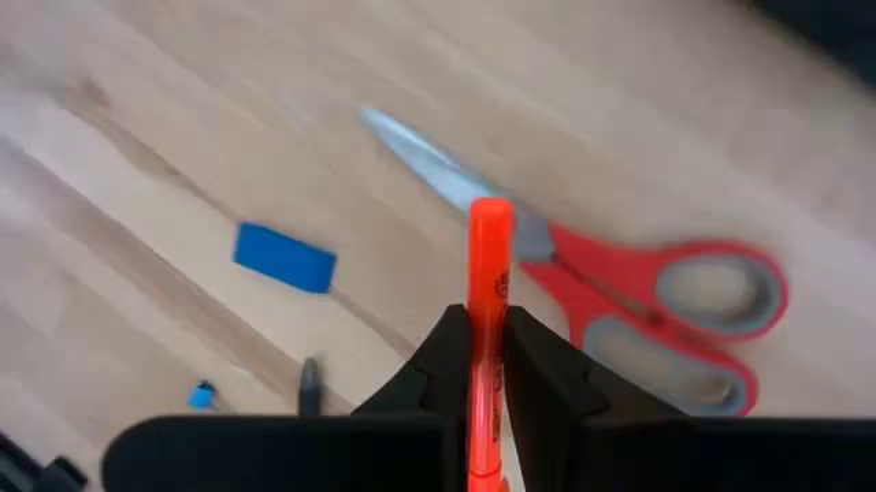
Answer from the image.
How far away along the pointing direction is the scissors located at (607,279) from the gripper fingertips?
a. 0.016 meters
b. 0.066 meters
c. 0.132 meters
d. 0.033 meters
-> b
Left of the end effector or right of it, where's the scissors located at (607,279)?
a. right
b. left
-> a
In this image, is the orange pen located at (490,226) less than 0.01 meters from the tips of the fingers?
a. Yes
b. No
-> b
